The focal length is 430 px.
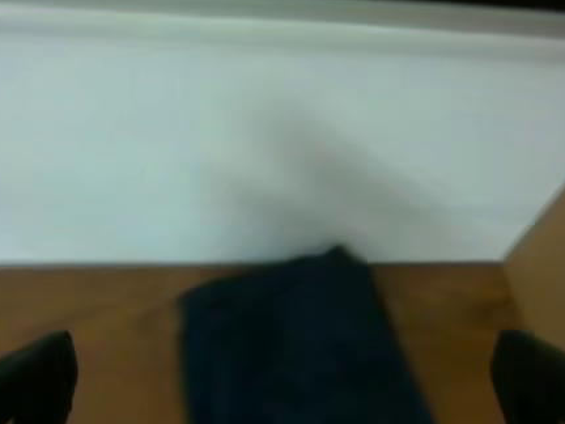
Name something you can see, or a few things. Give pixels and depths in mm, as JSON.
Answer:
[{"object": "white wall", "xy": [256, 130], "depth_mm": 449}]

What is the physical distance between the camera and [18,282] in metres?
0.586

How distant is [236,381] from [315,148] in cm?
27.2

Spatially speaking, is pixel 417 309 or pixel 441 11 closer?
pixel 441 11

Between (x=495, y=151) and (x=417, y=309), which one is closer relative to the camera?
(x=495, y=151)

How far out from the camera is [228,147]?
0.462 m

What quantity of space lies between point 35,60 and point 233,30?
177mm

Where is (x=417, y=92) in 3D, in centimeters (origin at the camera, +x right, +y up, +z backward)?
(13.7, 12.1, -42.9)

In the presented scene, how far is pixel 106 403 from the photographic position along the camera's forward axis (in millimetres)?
502

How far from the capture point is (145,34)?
14.14 inches

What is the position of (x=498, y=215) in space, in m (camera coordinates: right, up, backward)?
(0.304, -0.004, -0.596)

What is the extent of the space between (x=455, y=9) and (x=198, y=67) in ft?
0.798

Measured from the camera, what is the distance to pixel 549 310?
1.891 feet

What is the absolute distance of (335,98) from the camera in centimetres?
42.8

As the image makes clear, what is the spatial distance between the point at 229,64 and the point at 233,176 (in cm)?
14.2

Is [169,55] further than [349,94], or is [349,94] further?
[349,94]

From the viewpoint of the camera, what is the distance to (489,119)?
464mm

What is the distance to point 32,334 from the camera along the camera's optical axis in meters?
0.543
